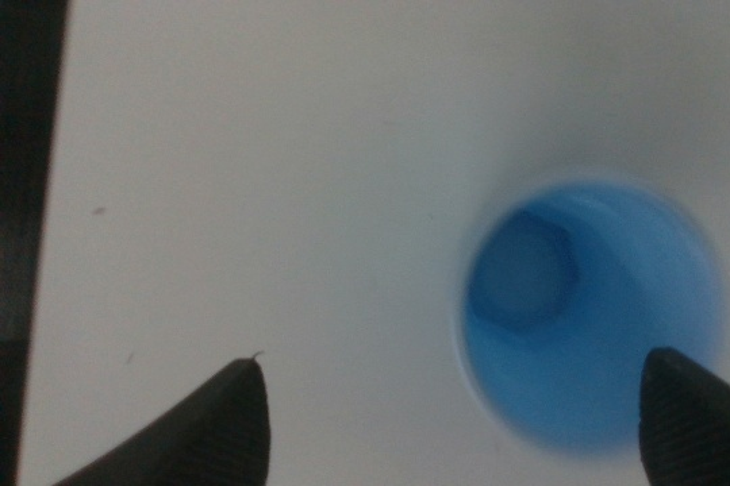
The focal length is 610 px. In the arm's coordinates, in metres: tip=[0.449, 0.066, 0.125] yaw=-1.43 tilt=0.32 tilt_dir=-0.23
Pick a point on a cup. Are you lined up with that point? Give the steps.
Cup: pixel (591, 316)
Going straight down, the gripper lands at: (413, 299)
Gap right in the image: about 0.064 m
Gap up in the image: about -0.008 m
Image right, in the arm's axes = (cos(yaw), sin(yaw)) = (cos(-1.43), sin(-1.43)) = (0.140, -0.990)
Image up, in the arm's axes = (-sin(yaw), cos(yaw)) = (0.990, 0.140)
Move = gap right * image right + gap up * image up = 0.064 * (0.140, -0.990) + (-0.008) * (0.990, 0.140) = (0.001, -0.064) m
New position = tip + move = (0.449, 0.066) + (0.001, -0.064) = (0.450, 0.002) m
Length of the move = sqrt(0.001^2 + (-0.064)^2) = 0.064 m
Lined up (within 0.02 m)? 0.064 >= 0.02, so no
